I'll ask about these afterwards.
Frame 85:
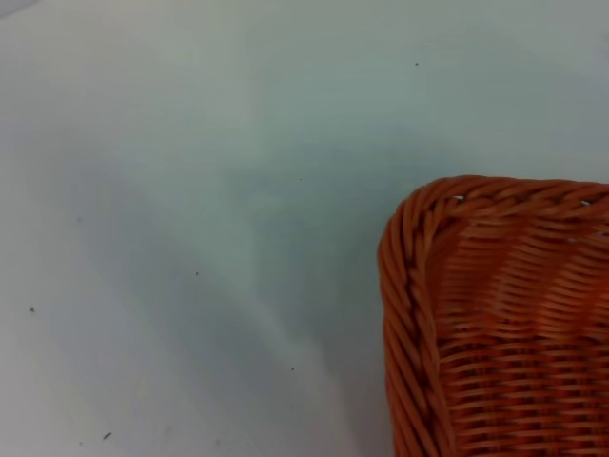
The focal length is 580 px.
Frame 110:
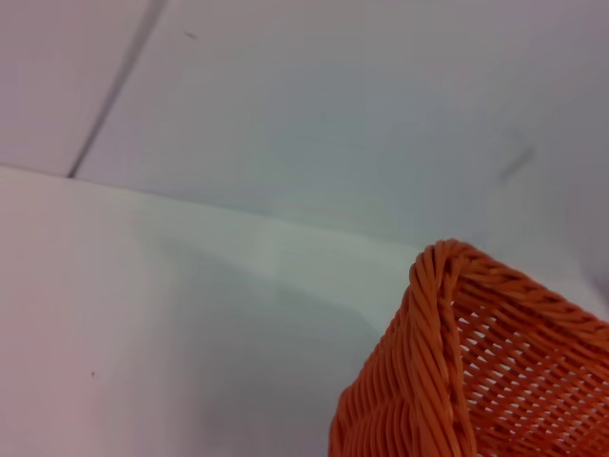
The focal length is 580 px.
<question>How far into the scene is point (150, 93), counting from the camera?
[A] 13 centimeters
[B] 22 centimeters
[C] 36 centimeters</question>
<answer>C</answer>
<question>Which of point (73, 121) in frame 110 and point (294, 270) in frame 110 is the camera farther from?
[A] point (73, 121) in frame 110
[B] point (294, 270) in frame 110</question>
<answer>B</answer>
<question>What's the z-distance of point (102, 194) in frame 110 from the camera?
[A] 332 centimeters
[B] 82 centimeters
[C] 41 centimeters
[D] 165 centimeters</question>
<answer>C</answer>
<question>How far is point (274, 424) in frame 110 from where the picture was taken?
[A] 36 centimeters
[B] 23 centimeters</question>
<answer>A</answer>
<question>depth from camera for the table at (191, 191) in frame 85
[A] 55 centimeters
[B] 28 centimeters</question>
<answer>B</answer>
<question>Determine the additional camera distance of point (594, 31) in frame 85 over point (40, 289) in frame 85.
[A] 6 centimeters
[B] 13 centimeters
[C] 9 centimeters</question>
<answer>C</answer>
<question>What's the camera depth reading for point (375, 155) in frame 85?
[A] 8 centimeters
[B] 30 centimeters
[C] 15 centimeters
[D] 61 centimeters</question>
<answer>B</answer>
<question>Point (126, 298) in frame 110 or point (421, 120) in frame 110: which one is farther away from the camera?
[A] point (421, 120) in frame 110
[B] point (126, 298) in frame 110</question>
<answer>A</answer>
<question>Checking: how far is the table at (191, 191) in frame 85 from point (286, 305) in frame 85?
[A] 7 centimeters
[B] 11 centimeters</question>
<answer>A</answer>
